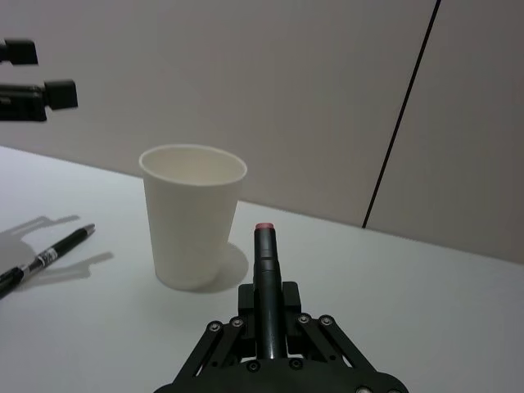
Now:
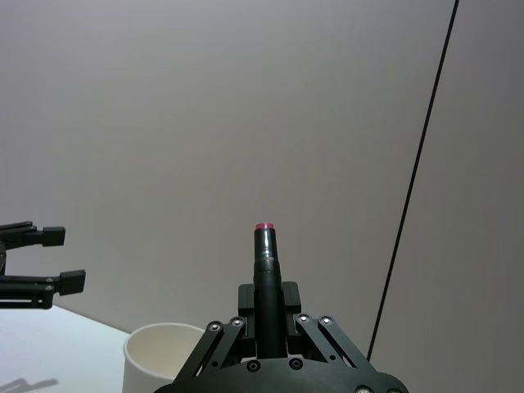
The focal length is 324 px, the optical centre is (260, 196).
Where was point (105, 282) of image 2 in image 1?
[99, 128]
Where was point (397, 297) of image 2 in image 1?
[416, 108]
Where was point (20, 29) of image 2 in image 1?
out of view
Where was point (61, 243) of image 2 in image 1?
[36, 61]
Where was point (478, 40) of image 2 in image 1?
out of view
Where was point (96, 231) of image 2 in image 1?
[73, 70]
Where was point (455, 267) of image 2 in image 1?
[485, 66]
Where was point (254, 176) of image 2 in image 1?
out of view
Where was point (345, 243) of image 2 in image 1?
[363, 51]
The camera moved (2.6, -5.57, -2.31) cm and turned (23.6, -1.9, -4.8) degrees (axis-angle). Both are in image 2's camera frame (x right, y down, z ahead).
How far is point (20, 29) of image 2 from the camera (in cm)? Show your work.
Same point in image 1: out of view, so can't triangulate
Depth by eye ≈ 51.8 cm
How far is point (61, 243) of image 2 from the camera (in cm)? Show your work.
Same point in image 1: (36, 61)
Lens distortion: small
With the camera's turn undone = (36, 61) rotated by (-23.6, 1.9, 4.8) degrees = (75, 187)
Parallax in y = 187 − 243 = -56 px
Pixels from centre = 187 − 196 = -9 px
Depth = (focal length × move down − pixels from centre × move ahead) / parallax = (324 × (-5.57) − (-9) × (-2.31)) / (-56) = (-1804.68 − 20.79) / (-56) = -1825.47 / (-56) = 32.6 cm
